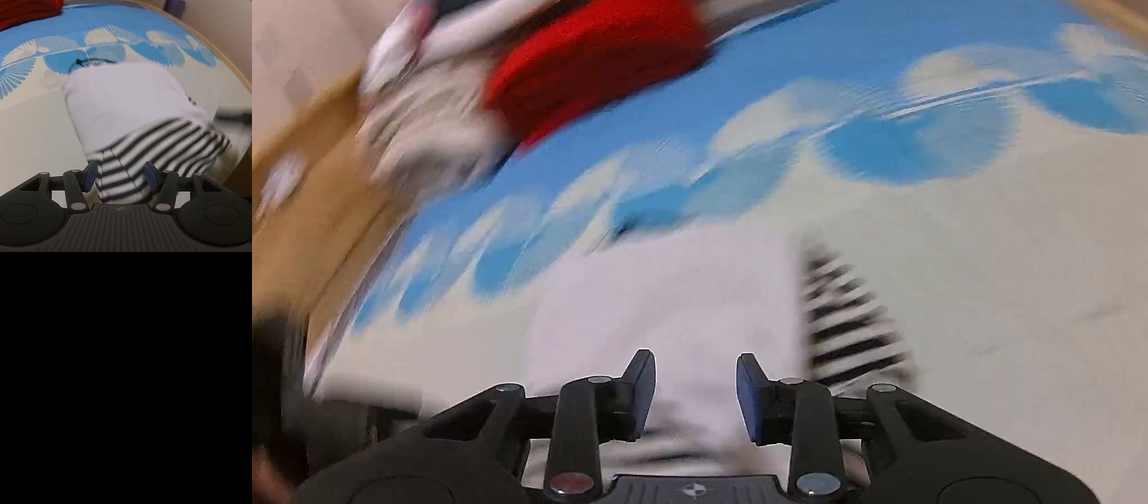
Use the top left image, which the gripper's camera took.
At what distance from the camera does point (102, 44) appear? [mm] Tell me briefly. Somewhere near 433 mm.
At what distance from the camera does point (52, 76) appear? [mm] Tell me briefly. Somewhere near 312 mm.
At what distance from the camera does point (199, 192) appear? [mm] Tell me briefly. Somewhere near 67 mm.
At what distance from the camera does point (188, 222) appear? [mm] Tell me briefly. Somewhere near 46 mm.
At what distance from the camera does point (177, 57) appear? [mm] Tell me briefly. Somewhere near 504 mm.
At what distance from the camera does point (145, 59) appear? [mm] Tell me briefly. Somewhere near 431 mm.
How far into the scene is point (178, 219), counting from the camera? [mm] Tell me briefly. 49 mm from the camera.
